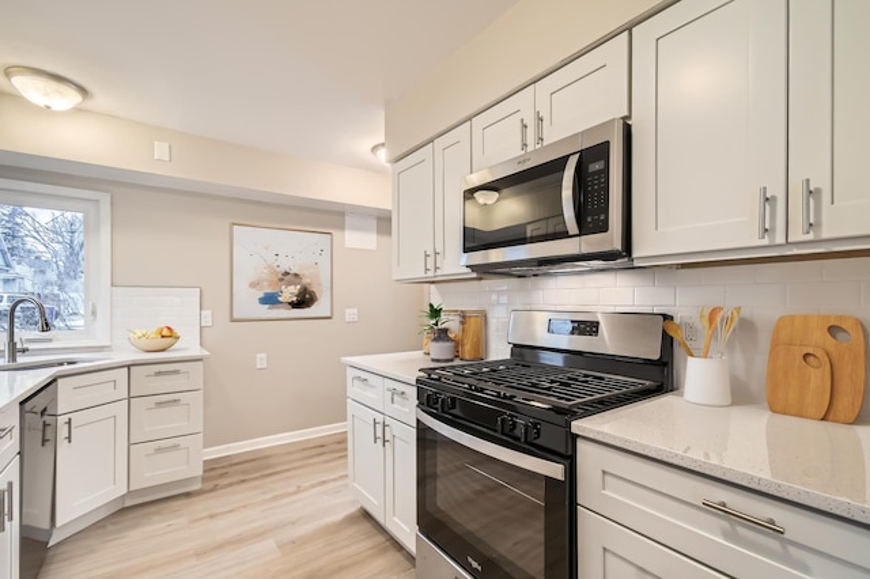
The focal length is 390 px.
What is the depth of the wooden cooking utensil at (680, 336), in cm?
137.4
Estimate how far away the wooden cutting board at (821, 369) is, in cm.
104.7
